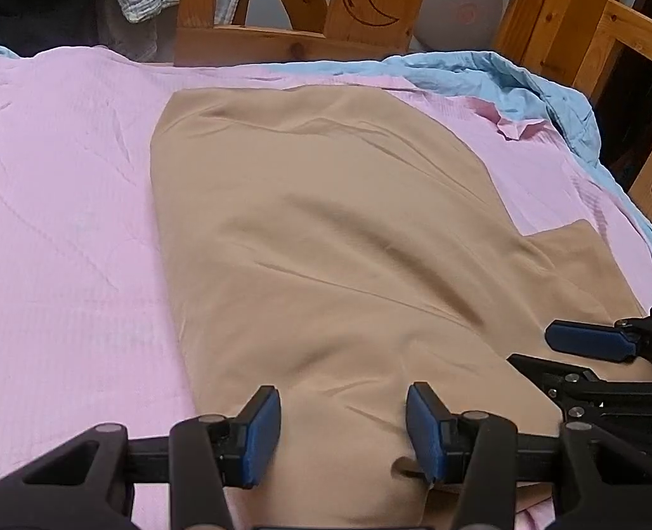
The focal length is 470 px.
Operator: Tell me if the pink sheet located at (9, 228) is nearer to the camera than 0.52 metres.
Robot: yes
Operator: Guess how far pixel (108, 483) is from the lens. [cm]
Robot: I'd say 7.2 centimetres.
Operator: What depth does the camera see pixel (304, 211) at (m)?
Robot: Roughly 0.224 metres.
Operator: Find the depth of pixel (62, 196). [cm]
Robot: Maybe 29.8 centimetres.
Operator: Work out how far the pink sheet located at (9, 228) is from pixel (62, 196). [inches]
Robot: It comes to 1.9 inches.
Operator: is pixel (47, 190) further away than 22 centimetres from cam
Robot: yes
